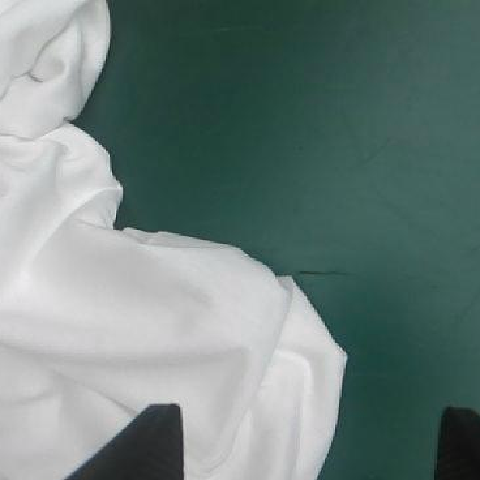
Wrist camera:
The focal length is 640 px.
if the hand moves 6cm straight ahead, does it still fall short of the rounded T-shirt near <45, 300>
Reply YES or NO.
YES

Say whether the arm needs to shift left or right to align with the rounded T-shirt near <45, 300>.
Left

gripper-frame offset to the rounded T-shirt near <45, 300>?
Left by 10.6cm / down by 2.6cm / forward by 13.9cm

